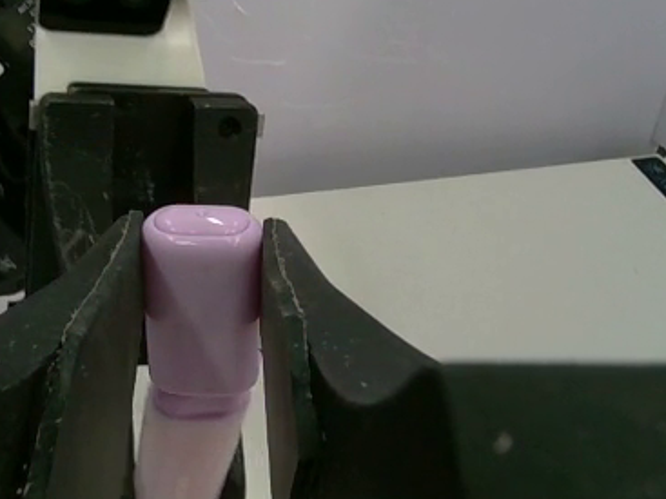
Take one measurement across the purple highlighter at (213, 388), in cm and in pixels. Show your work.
True span ~ 2.0 cm
Opposite edges: (154, 385), (250, 390)
Span in pixels = sqrt((250 - 154)**2 + (390 - 385)**2) = 96 px
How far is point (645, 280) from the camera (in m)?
0.663
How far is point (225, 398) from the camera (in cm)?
14.7
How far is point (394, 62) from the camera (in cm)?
76.3
